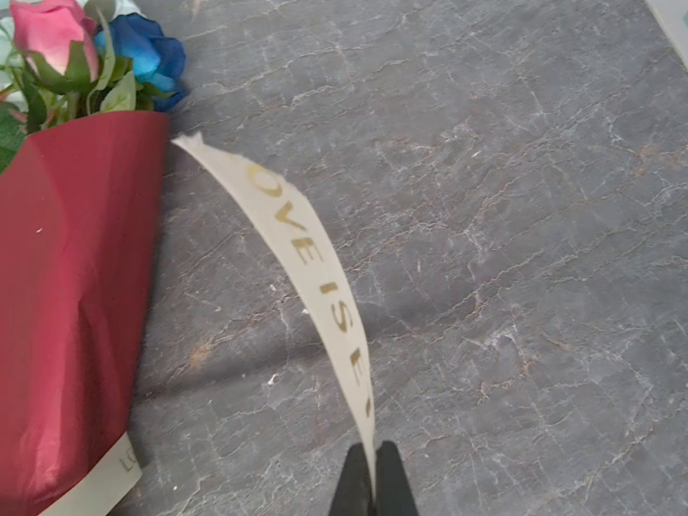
(1) I want to know how far the spot at pixel (604, 453) is from the camera. (Unit: m)
Solution: 0.232 m
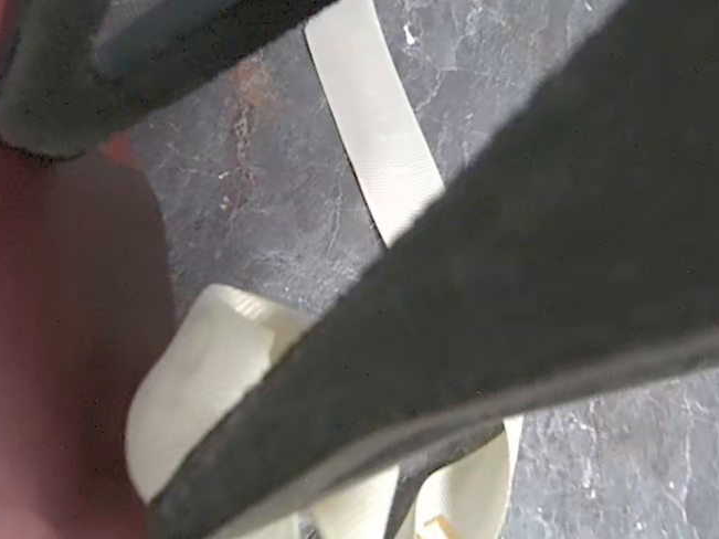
(2) I want to know how far the spot at pixel (423, 74) is from the camera. (Unit: m)
Solution: 0.225 m
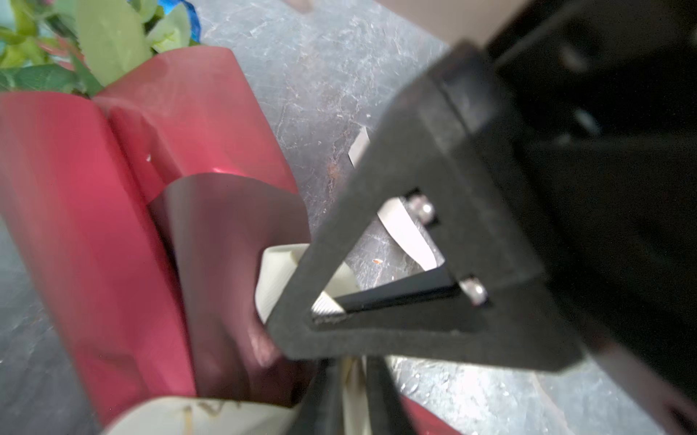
(3) I want to know how far the spot at pixel (119, 99) is from the camera. (Unit: m)
Solution: 0.126 m
